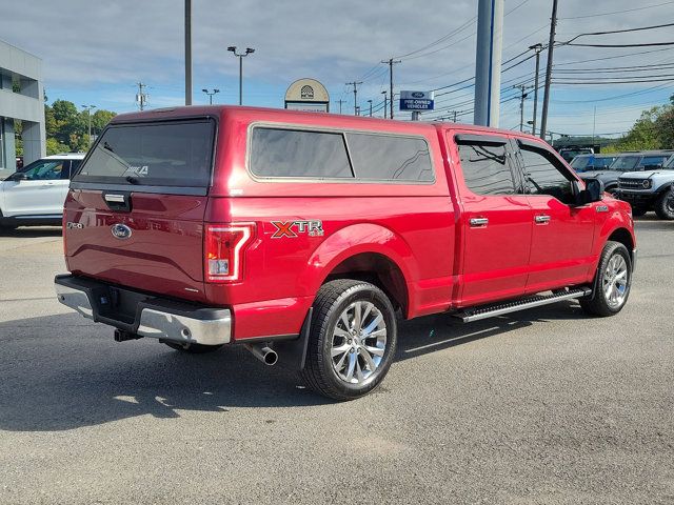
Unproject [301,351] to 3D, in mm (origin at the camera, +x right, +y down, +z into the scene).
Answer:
(-231, 650, 4223)

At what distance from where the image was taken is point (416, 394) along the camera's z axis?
15.3 ft

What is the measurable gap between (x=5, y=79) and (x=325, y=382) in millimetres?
45385

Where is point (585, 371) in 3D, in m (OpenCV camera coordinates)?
(1.99, 0.96, 5.19)

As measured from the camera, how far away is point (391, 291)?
16.3ft

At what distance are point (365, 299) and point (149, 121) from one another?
2.01 m

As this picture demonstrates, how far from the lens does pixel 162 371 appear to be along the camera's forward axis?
5.12 metres

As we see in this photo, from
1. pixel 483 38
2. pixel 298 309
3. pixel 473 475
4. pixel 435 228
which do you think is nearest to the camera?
pixel 473 475

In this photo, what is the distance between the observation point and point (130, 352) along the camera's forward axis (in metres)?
5.61

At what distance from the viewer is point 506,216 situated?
217 inches

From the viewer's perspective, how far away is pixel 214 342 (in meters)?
3.79

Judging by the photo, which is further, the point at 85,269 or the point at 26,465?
the point at 85,269

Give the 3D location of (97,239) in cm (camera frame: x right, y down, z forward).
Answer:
(-170, -9, 457)

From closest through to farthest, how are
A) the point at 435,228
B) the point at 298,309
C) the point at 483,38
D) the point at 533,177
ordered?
the point at 298,309, the point at 435,228, the point at 533,177, the point at 483,38

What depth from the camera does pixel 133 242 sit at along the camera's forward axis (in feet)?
14.0

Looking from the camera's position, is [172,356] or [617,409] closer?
[617,409]

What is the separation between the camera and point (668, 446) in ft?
12.4

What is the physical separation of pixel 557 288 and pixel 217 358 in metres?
3.44

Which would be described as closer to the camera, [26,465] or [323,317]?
[26,465]

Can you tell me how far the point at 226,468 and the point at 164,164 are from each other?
79.1 inches

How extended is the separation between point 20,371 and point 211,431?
6.65ft

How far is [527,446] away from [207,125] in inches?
109

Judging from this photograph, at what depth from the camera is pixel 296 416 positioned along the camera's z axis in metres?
4.25
